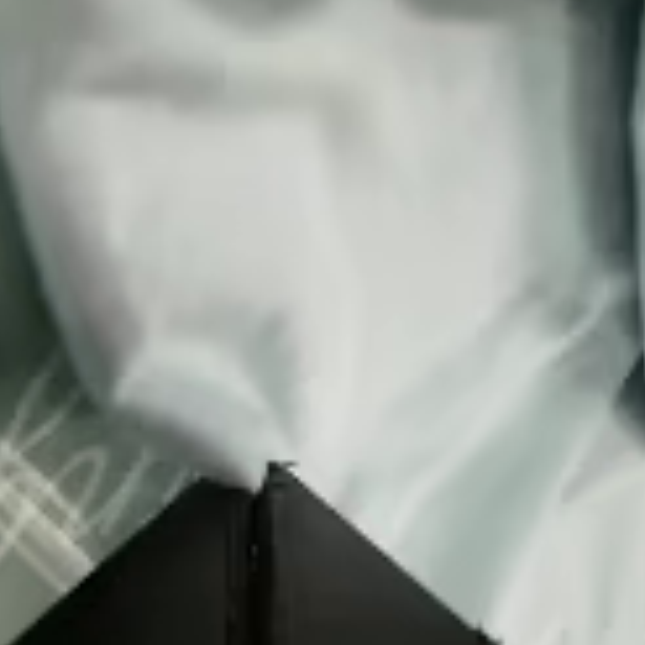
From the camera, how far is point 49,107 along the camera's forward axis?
0.139 metres

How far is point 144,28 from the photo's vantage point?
0.143 metres

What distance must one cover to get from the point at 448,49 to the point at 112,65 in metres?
0.065

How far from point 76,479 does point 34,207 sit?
45 millimetres

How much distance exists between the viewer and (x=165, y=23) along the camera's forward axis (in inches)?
5.73

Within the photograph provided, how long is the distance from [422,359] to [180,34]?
94mm

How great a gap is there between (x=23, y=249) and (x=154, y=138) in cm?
2.1

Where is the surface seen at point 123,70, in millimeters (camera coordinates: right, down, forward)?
(-23, -29, 144)

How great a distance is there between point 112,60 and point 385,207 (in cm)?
6.6

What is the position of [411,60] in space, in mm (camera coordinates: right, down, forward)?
(13, -38, 185)

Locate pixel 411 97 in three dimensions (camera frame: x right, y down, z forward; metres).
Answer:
(0.013, -0.034, 0.189)

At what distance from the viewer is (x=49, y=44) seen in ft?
0.444

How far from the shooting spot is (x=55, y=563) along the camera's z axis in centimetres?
17.8

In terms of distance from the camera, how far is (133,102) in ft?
0.485

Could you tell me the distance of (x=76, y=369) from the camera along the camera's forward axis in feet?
0.539

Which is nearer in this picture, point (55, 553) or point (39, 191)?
point (39, 191)

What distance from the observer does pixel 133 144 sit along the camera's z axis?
5.94 inches

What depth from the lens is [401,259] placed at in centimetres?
20.7

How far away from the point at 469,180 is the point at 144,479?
0.242ft
